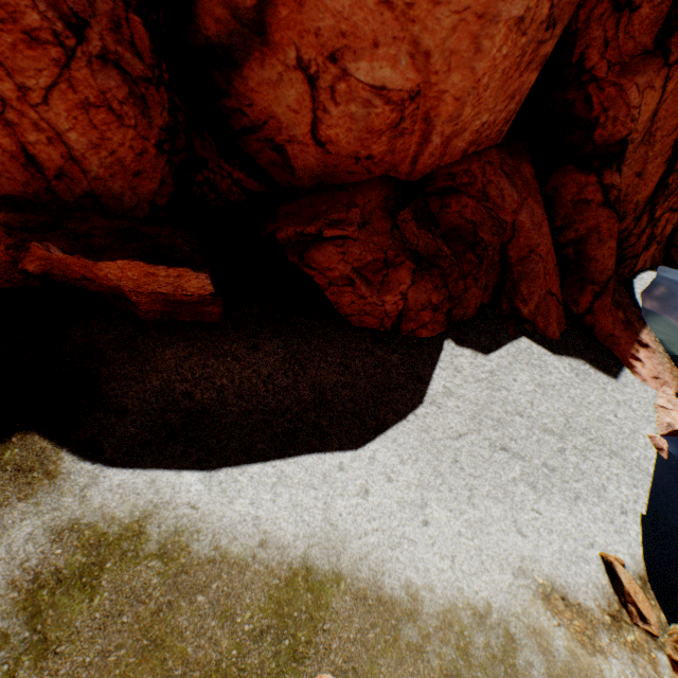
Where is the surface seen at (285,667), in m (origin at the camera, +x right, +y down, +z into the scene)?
(-0.88, 5.42, 5.59)

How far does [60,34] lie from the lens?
8180 mm

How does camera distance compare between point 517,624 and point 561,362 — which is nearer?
point 517,624

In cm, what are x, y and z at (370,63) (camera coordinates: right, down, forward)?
(101, -890, 1094)

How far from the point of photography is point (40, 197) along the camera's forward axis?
9734 millimetres

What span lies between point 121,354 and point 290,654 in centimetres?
682

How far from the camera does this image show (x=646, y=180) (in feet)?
59.9

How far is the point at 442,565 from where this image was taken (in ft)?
23.6

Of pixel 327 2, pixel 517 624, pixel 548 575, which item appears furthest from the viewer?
pixel 327 2

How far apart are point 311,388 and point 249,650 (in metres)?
5.37

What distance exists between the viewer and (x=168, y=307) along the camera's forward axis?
8.06 meters

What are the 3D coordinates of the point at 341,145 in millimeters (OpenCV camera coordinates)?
(97, -7080, 12414)

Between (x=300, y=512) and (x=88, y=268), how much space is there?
673cm

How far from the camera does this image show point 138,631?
5648 millimetres

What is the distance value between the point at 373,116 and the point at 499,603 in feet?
46.4

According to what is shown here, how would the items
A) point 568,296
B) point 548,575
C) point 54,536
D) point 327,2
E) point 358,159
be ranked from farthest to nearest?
point 568,296 > point 358,159 > point 327,2 > point 548,575 > point 54,536

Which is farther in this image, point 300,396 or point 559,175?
point 559,175

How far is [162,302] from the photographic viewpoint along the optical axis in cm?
787

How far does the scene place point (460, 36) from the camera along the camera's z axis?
34.7 ft

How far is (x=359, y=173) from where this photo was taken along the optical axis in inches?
517

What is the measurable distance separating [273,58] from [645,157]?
61.1 feet

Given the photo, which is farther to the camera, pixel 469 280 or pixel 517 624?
pixel 469 280

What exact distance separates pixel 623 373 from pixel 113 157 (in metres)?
20.7
